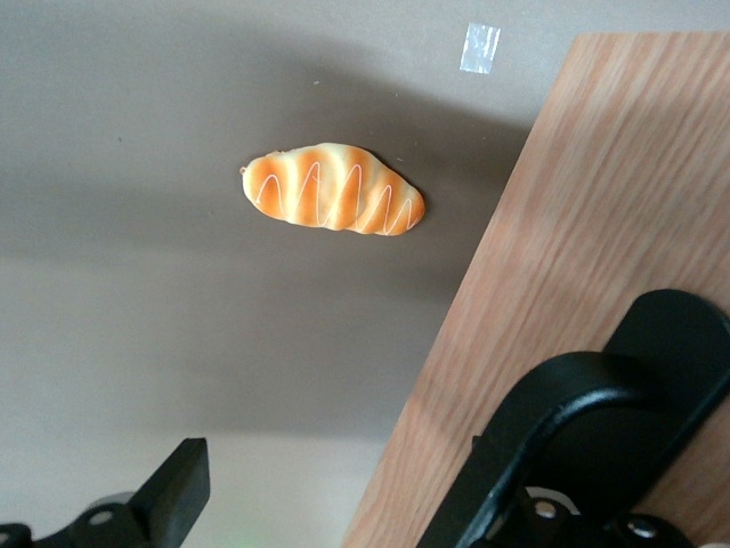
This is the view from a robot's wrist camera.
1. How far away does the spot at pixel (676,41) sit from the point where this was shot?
11.4 centimeters
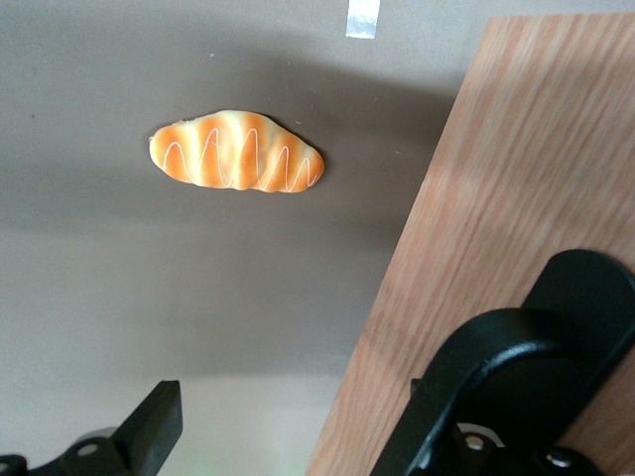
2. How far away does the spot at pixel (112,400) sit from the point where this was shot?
42.2 centimeters
